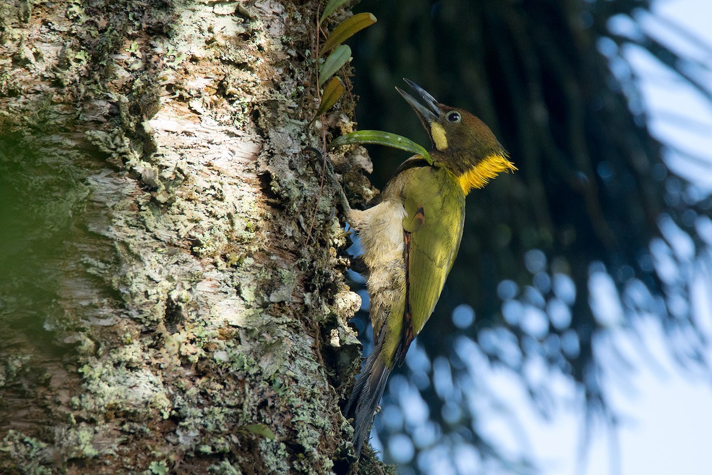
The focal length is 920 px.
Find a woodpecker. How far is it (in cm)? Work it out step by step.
Position in the image: (416, 238)
Opposite edges: (356, 455), (459, 110)
Size in pixels = √((459 − 356)² + (455 − 110)²) = 360 px
True size ≈ 27.2 cm
Distance from the camera = focal length × true size ÷ size in pixels = 920 × 27.2 ÷ 360 = 69.5 cm
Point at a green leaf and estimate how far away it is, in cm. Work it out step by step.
Position in the image: (381, 141)
Opposite edges: (337, 136), (429, 154)
Size in pixels = √((429 − 337)² + (154 − 136)²) = 94 px
True size ≈ 6.0 cm
Distance from the camera = focal length × true size ÷ size in pixels = 920 × 6.0 ÷ 94 = 58.7 cm
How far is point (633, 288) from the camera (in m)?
0.814
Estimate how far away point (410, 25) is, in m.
0.707
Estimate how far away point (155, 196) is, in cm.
44.9
